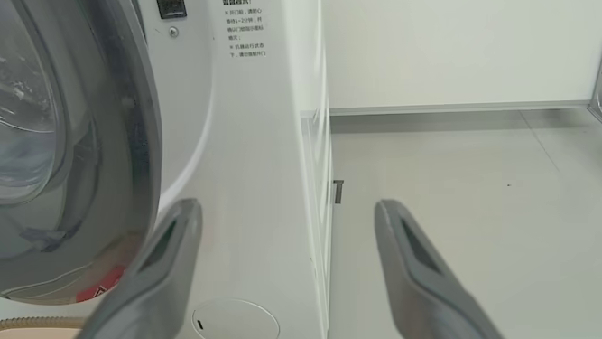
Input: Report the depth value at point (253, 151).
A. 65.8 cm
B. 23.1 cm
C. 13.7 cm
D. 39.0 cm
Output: D.
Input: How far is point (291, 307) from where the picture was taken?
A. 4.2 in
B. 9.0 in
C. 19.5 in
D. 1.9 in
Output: C.
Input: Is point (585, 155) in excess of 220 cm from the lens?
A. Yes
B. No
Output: B.
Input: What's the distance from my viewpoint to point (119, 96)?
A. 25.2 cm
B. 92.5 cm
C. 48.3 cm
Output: A.
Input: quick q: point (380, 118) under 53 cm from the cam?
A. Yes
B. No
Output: B.
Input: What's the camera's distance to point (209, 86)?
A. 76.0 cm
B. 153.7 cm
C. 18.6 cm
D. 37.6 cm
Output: D.
